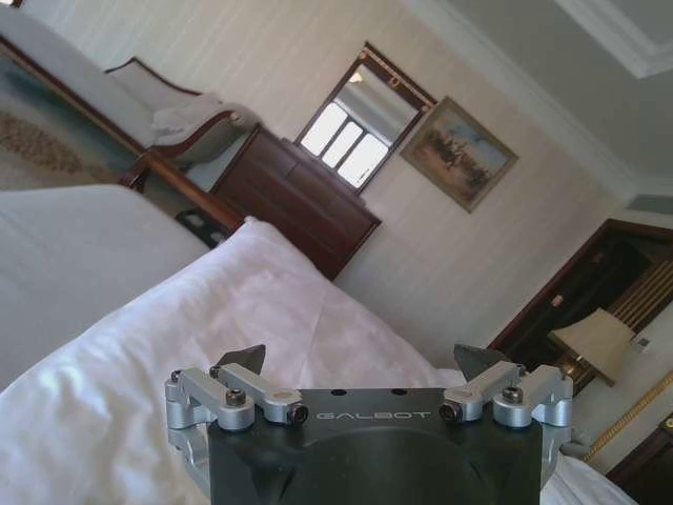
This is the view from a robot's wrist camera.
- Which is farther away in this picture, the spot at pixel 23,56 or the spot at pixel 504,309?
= spot at pixel 504,309
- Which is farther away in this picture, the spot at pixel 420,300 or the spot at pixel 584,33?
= spot at pixel 420,300
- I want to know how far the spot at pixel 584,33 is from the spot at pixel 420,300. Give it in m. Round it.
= 2.2
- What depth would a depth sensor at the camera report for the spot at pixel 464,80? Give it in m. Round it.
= 3.3
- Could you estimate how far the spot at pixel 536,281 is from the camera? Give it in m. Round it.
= 3.6
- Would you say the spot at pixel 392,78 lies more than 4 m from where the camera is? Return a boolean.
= False
